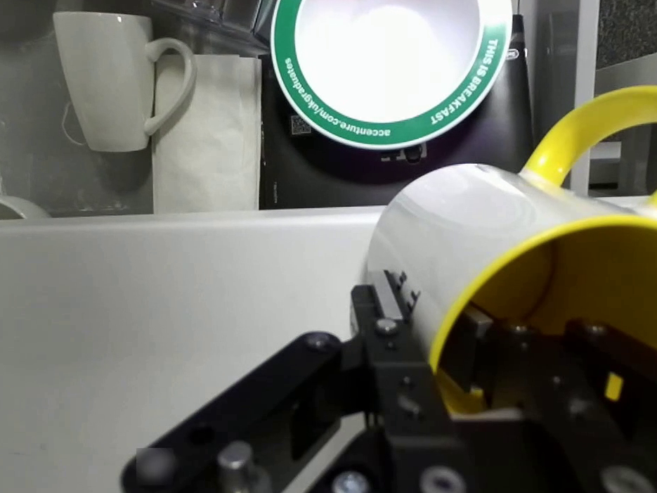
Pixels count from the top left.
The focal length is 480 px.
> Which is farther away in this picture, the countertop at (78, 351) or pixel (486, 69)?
pixel (486, 69)
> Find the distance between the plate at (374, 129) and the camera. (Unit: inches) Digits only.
13.4
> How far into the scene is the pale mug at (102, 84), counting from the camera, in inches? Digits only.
14.2
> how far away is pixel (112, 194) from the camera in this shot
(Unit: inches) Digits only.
17.4
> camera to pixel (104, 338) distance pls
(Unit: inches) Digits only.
10.0
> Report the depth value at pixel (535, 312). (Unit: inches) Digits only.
8.2
